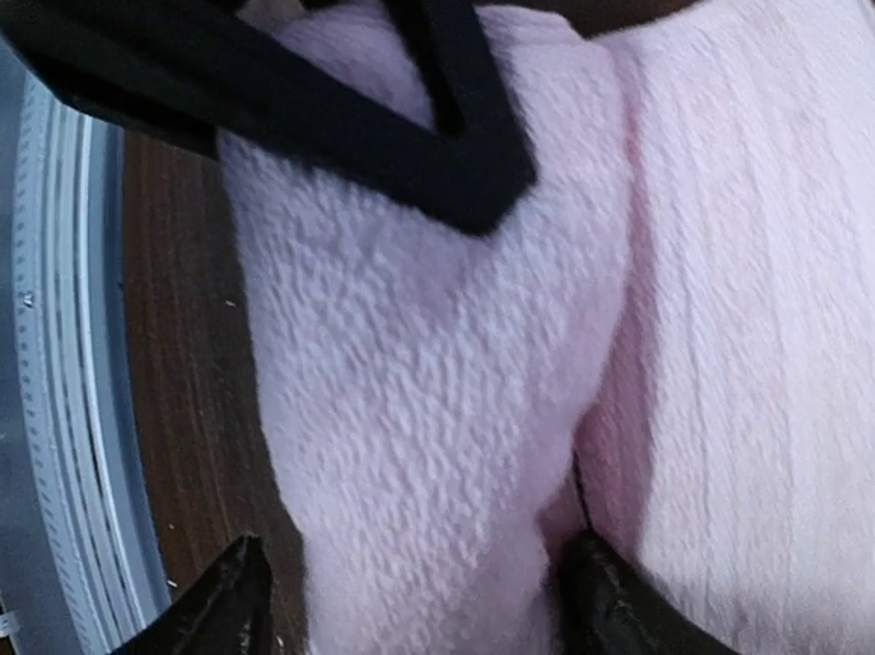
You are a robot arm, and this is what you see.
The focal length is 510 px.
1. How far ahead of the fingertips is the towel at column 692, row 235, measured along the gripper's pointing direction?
The towel at column 692, row 235: 13 millimeters.
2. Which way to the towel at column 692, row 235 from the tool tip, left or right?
My answer: right.
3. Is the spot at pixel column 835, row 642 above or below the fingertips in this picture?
In the picture, the spot at pixel column 835, row 642 is below the fingertips.
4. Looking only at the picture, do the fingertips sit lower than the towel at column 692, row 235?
Yes.
